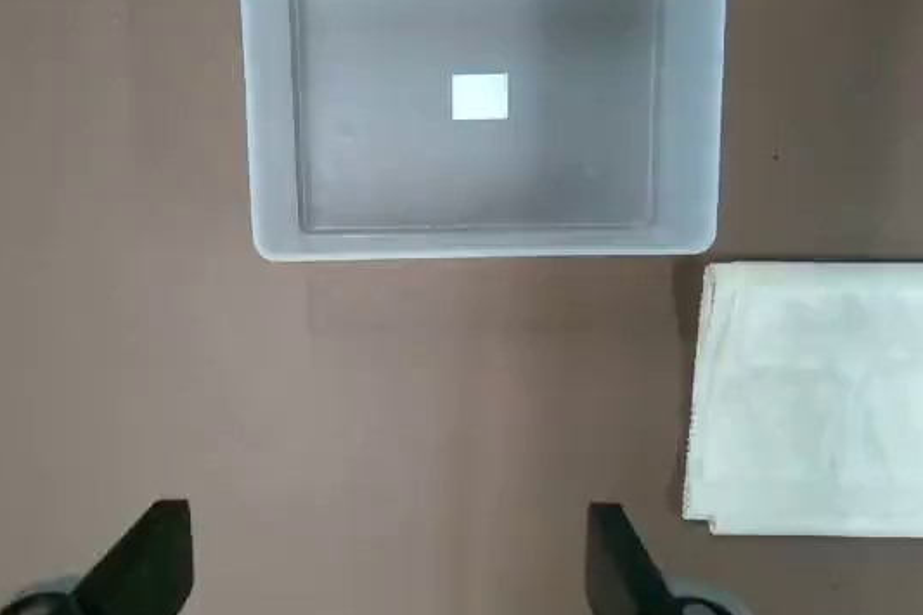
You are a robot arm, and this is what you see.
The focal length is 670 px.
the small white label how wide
About 1.8 inches.

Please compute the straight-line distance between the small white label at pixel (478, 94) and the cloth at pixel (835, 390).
Somewhere around 15.5 inches.

